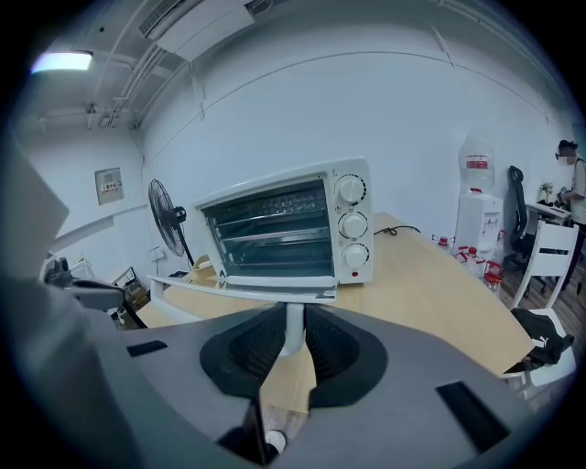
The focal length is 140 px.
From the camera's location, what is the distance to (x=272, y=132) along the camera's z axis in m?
0.993

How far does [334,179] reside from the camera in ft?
0.705

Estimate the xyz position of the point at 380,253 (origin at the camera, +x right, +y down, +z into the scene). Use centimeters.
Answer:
(28.0, 5.6, 40.9)

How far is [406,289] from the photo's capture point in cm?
24.6

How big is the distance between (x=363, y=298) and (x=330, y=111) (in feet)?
4.059

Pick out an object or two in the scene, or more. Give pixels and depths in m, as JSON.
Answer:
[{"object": "oven", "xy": [293, 230], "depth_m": 0.308}]

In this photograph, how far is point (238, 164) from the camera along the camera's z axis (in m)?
1.160

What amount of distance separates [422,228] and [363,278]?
3.780ft

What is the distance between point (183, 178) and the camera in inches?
54.52

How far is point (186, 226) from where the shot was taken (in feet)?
5.369

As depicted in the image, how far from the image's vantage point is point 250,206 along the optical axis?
0.312 m

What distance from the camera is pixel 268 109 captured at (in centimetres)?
92.7

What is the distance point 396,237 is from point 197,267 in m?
0.811

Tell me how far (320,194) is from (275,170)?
0.983m

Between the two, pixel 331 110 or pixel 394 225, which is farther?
pixel 331 110

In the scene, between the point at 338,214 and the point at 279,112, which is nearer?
the point at 338,214

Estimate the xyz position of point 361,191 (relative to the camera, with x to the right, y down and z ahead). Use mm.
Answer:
(107, -71, 204)

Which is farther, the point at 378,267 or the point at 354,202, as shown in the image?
the point at 378,267
